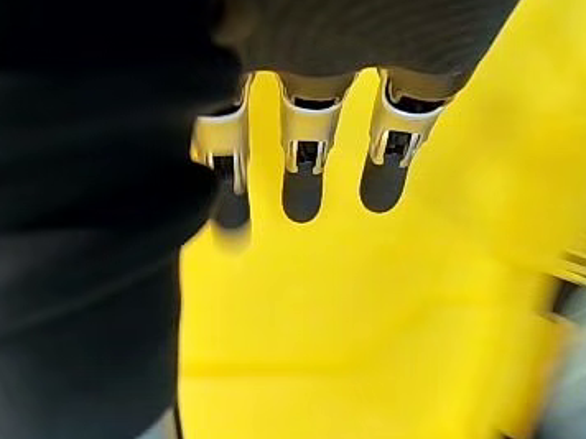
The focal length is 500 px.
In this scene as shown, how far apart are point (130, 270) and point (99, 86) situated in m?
0.024

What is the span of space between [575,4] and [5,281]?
321 millimetres

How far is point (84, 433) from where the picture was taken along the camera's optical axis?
0.240 ft

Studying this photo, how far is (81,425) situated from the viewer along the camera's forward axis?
7.2cm

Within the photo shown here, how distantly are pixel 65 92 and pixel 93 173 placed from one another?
1.0cm

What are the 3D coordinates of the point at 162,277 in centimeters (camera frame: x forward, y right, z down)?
(7.1, -1.9, 0.8)

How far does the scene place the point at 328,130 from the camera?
0.478 feet

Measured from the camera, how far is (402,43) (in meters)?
0.077

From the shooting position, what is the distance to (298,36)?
2.91 inches

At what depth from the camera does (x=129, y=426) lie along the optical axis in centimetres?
7.7

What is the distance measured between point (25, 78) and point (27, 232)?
0.018m

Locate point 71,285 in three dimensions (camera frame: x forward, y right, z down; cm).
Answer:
(6.0, -2.7, 0.8)

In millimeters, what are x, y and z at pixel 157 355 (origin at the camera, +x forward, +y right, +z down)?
(76, -21, 21)

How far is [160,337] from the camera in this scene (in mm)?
75

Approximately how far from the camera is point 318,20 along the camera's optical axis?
70 millimetres

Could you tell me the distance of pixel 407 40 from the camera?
0.077 m

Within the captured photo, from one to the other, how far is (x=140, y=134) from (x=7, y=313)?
0.028 m
